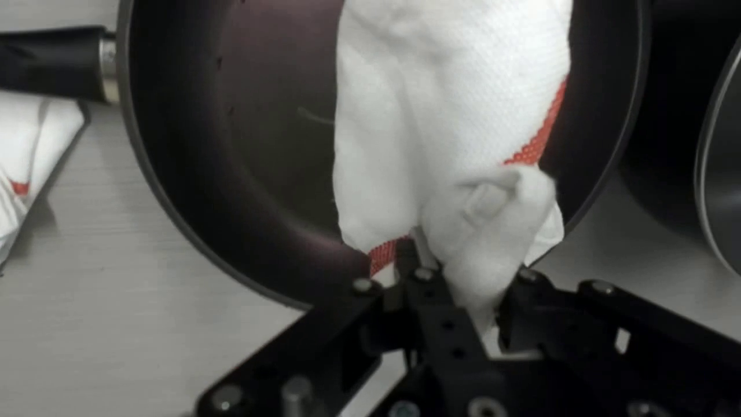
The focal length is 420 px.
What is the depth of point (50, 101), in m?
0.27
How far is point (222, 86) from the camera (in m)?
0.29
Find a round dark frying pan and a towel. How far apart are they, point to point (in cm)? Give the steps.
Round dark frying pan: pixel (220, 79), depth ≈ 28.5 cm
Towel: pixel (454, 67), depth ≈ 13.4 cm
Gap across the image ≈ 13.4 cm
Depth gap = 28.5 - 13.4 = 15.1 cm
Distance = √(gap across the image² + depth gap²) = √(13.4² + 15.1²) = 20.2 cm
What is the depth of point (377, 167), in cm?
15.9
